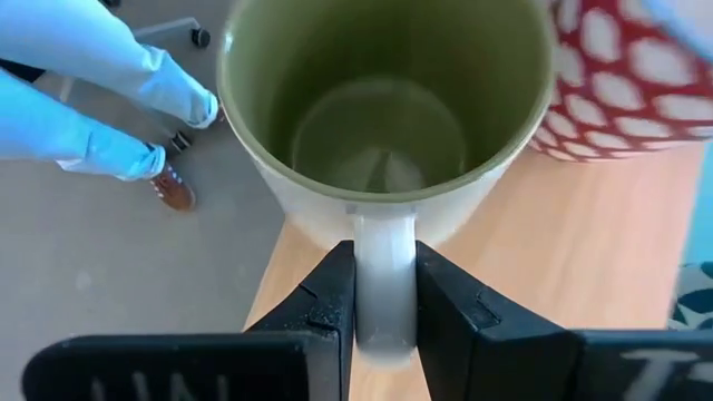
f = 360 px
[request] Seen from the camera, which is farther off, pixel [338, 51] or pixel [51, 321]? Use a full sentence.
[reply] Looking at pixel [338, 51] and pixel [51, 321], the one further back is pixel [51, 321].
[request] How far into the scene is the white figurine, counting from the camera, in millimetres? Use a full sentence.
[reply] I can't spot any white figurine.
[request] Pixel [435, 131] is how far from pixel [322, 19], in millimetres? Use a full sentence.
[reply] Pixel [435, 131] lies at a distance from pixel [322, 19] of about 62 mm.
[request] Point to a red-and-white patterned mug.
[reply] [618, 77]
